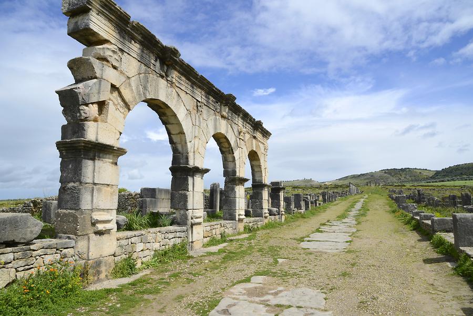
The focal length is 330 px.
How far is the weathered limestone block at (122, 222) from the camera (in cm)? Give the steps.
Edges: (119, 215), (119, 229)
Actual size ≈ 33.1 cm
Size in pixels = 229 − 215 = 14 px
Distance from the camera = focal length × actual size / size in pixels = 330 × 33.1 / 14 = 780.2 cm
